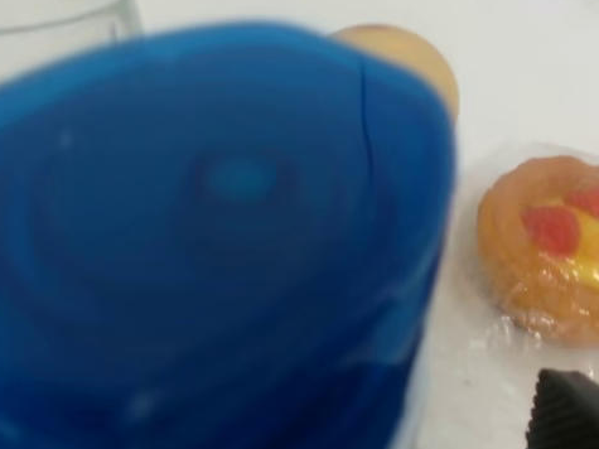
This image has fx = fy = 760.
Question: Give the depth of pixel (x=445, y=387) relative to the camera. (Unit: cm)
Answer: 23.8 cm

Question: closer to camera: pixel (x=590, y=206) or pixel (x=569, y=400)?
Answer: Pixel (x=569, y=400)

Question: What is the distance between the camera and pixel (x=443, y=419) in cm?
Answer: 23.2 cm

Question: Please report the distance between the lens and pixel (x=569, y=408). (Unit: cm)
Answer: 10.7 cm

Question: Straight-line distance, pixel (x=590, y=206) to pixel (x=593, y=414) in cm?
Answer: 14.1 cm

